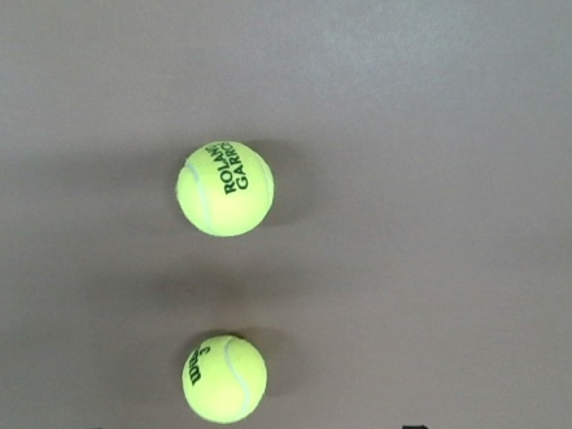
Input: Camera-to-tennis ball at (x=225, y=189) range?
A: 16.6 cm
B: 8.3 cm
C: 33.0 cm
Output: C
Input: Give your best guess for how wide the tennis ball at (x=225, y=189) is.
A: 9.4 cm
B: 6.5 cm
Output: B
